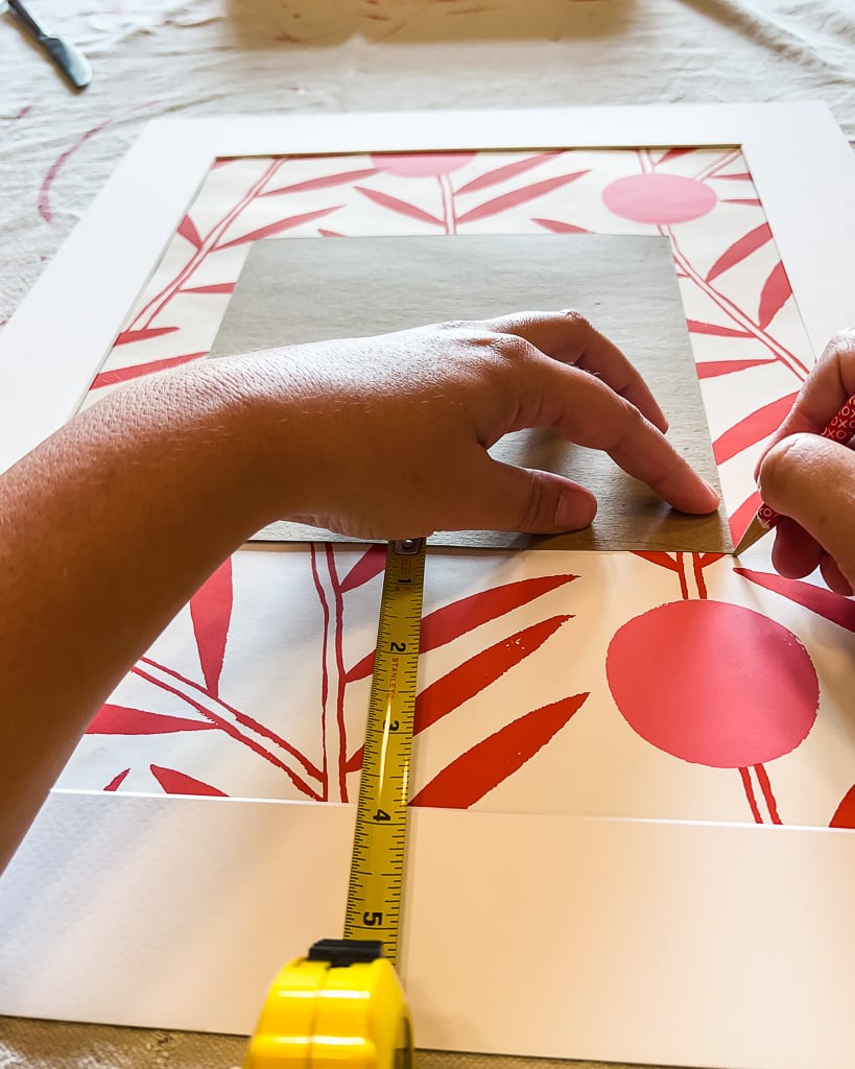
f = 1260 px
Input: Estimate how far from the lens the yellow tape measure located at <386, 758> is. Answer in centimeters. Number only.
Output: 33.6
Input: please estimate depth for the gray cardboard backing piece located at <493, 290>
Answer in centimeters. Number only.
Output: 47.8
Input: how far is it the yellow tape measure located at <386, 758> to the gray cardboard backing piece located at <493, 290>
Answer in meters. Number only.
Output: 0.212
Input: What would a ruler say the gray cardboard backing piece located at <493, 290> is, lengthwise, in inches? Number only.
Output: 7.4
